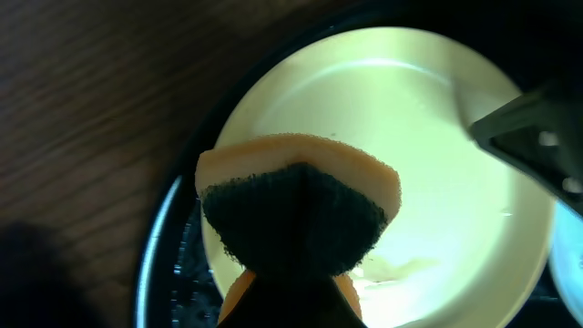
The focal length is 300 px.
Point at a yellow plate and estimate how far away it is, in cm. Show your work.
Pixel: (383, 89)
Edge pixels: (307, 46), (523, 303)
Size in the image = sqrt((523 - 307)^2 + (303 - 46)^2) = 336 px
Actual size ≈ 18.4 cm
Distance from the camera = focal length * actual size / size in the image = 300 * 18.4 / 336 = 16.4 cm
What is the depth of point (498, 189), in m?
0.172
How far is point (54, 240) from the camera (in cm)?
16.3
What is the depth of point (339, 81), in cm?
16.1
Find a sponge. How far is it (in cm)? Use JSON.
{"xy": [301, 195], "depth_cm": 6.6}
